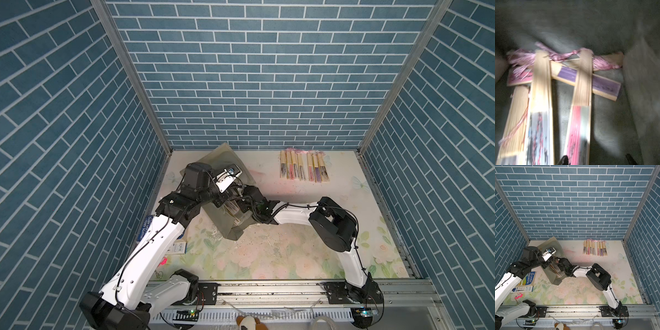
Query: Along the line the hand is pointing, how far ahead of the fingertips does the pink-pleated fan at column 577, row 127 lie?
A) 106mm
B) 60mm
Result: B)
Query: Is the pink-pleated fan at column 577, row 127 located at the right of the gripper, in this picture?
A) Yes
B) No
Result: B)
